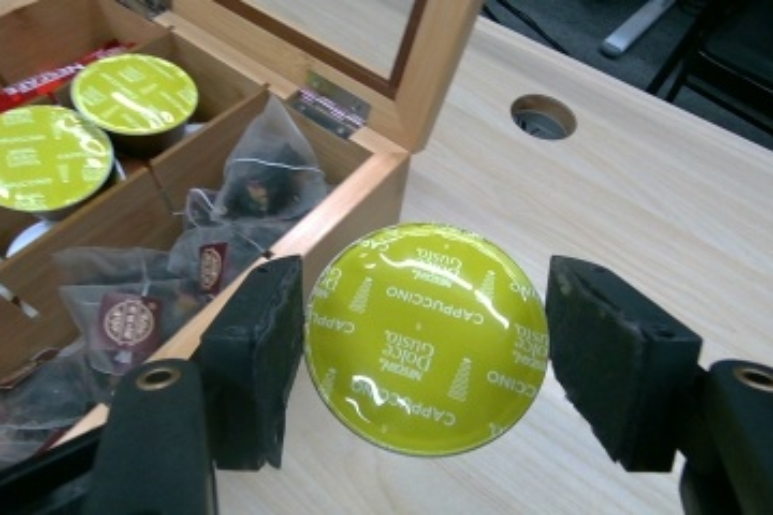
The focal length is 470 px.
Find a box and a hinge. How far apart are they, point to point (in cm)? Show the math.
Box: pixel (250, 56), depth ≈ 23.7 cm
Hinge: pixel (325, 101), depth ≈ 22.4 cm
Offset across the image ≈ 4.9 cm
Depth offset = 23.7 − 22.4 = 1.3 cm
Total distance = √(offset across the image² + depth offset²) = √(4.9² + 1.3²) = 5.1 cm
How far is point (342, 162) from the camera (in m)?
0.226
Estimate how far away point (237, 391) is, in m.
0.068
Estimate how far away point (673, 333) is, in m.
0.067
